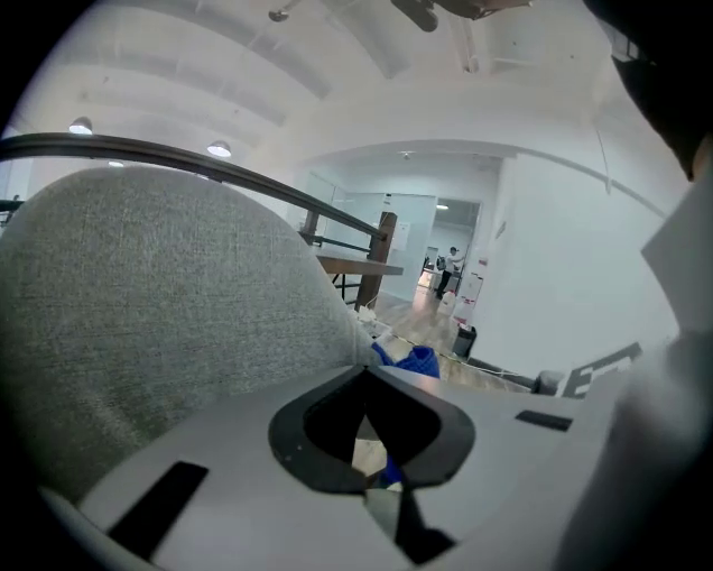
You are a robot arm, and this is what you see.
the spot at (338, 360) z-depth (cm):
15.9
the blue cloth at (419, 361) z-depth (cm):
12.6
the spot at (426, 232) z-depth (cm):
336.6
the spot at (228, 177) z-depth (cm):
54.2
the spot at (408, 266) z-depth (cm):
360.8
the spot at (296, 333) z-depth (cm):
14.4
